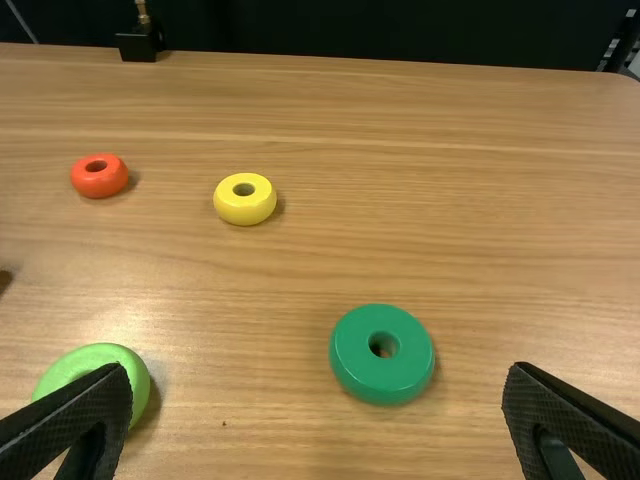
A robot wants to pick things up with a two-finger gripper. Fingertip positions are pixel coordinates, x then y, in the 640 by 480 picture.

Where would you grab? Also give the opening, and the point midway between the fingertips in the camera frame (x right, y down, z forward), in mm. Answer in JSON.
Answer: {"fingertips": [[313, 336], [448, 386]], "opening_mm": 79, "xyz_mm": [37, 67, 220]}

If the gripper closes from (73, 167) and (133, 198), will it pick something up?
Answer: Yes

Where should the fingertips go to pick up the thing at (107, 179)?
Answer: [[60, 194], [141, 170]]

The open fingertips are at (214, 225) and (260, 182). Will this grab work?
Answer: Yes

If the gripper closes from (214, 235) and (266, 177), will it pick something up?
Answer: Yes

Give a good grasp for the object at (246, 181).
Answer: [[202, 209], [289, 201]]

